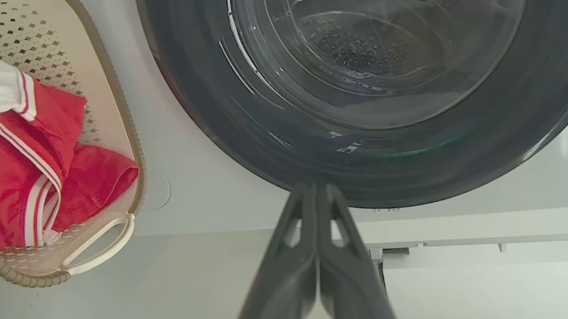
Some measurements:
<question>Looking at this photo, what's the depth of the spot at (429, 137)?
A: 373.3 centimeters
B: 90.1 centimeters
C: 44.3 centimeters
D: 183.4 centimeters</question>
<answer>C</answer>
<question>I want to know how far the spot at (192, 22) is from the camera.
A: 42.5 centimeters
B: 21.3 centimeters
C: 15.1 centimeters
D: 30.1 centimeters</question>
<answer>A</answer>
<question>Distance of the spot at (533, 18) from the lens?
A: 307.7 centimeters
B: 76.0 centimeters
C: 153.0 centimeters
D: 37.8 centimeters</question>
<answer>D</answer>
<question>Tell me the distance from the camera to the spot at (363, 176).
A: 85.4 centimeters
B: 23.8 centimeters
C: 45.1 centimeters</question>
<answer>C</answer>
